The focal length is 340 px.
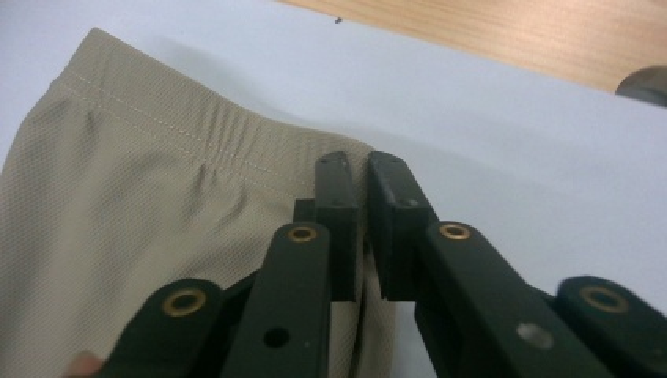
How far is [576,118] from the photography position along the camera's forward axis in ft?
0.44

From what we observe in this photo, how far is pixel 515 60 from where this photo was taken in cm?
16.7

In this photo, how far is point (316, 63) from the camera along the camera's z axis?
15.4 centimetres

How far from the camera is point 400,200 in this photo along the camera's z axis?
0.269 ft

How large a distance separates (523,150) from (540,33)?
80 millimetres

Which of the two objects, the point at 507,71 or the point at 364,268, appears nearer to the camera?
the point at 364,268

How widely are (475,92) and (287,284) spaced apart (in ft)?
0.40

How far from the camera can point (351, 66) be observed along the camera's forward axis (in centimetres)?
15.2

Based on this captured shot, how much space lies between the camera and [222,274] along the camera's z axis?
11.1 cm

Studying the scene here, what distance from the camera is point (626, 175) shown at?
0.411 feet

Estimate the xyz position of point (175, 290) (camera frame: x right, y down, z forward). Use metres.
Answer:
(-0.028, 0.018, 0.061)

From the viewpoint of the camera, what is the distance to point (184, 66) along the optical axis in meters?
0.16

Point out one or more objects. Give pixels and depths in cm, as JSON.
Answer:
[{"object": "garment", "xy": [159, 175], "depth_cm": 12.9}]

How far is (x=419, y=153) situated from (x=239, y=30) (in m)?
0.10

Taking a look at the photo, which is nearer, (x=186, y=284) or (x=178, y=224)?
(x=186, y=284)

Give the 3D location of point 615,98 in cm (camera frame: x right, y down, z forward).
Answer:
(11.3, -3.6, 13.6)

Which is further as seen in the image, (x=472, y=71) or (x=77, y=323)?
(x=472, y=71)

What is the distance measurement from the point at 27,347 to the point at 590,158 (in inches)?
8.21
